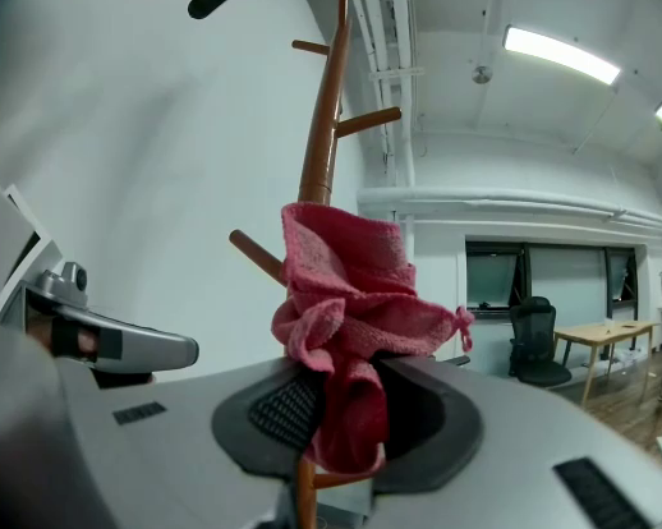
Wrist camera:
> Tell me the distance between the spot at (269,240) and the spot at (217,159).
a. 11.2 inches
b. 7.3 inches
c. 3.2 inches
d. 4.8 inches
a.
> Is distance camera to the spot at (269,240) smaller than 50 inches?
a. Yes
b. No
a.
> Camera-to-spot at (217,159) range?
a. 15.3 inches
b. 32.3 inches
a.
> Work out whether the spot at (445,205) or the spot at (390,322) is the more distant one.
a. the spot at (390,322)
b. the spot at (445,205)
b.
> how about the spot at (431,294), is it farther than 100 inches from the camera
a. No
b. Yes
a.
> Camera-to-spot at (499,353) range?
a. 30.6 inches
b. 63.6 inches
b.
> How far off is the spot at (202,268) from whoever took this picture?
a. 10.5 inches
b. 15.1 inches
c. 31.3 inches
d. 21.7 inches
b.
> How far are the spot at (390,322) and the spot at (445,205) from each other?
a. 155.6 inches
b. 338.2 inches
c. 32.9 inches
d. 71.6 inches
d.
